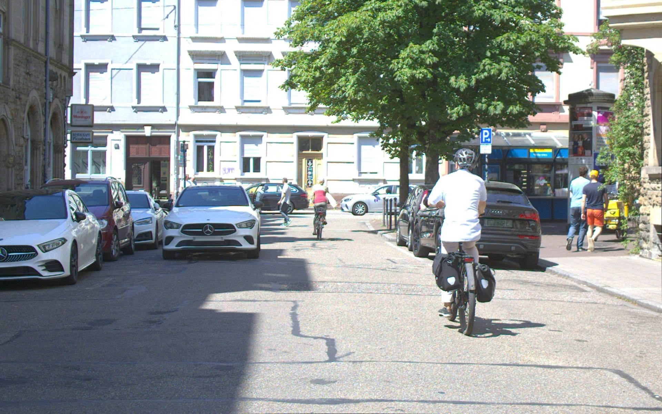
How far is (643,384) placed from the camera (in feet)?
30.0

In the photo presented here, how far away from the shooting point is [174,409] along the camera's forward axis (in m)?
7.78

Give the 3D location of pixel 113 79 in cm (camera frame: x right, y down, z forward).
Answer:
(-1098, -627, 6037)

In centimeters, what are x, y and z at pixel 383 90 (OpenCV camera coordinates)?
(176, -355, 3772)

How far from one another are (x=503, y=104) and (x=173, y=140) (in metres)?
31.7

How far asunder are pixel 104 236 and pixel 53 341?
8.30 metres

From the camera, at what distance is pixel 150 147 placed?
60460 millimetres

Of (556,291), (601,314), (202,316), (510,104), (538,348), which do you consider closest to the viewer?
(538,348)

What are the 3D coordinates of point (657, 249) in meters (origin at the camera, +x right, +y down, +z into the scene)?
(6.51, 0.93, 23.45)

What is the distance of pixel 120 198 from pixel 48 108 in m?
15.3

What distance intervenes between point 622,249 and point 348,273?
9.06 m

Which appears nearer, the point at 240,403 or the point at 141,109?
the point at 240,403

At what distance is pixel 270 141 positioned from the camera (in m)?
60.6

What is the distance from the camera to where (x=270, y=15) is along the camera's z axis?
198 feet

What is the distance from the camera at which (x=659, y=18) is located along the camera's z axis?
21.2 metres

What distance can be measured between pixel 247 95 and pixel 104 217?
4096 cm

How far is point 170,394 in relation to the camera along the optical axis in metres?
8.32

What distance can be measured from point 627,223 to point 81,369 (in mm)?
21273

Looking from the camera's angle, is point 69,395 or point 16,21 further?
point 16,21

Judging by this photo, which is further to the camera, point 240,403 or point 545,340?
point 545,340

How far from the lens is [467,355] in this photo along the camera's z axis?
10278 millimetres

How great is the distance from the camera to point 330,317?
12.8m

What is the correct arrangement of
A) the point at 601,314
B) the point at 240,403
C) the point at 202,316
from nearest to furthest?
the point at 240,403 < the point at 202,316 < the point at 601,314
